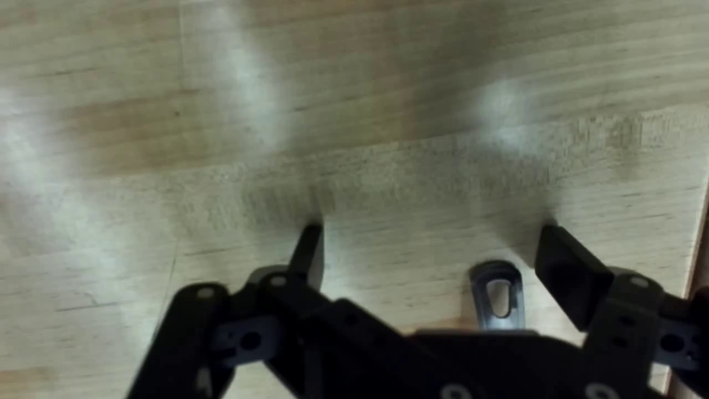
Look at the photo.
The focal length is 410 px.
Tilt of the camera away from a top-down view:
21 deg
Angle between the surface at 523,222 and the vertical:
90 deg
